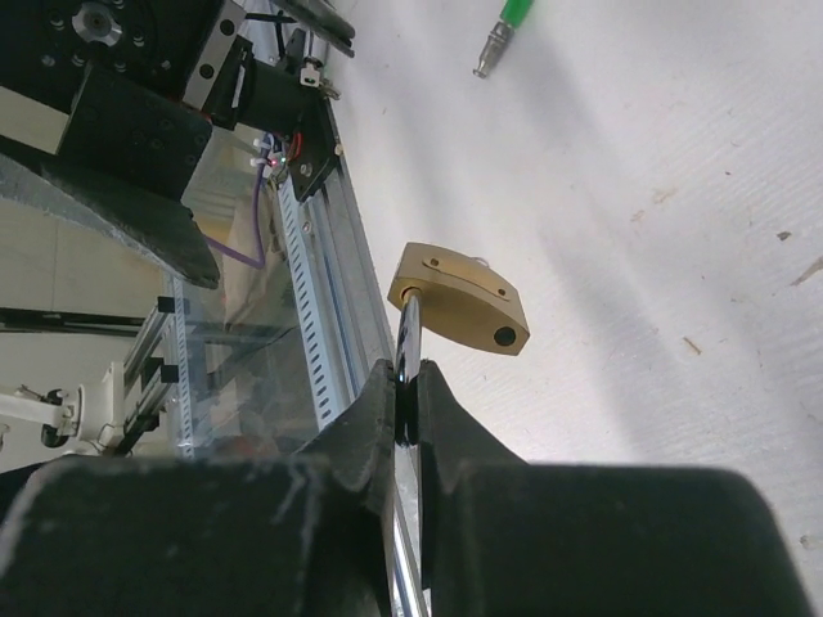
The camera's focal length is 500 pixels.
To fit around the brass padlock at (470,305), the fingers should spread 46 mm.
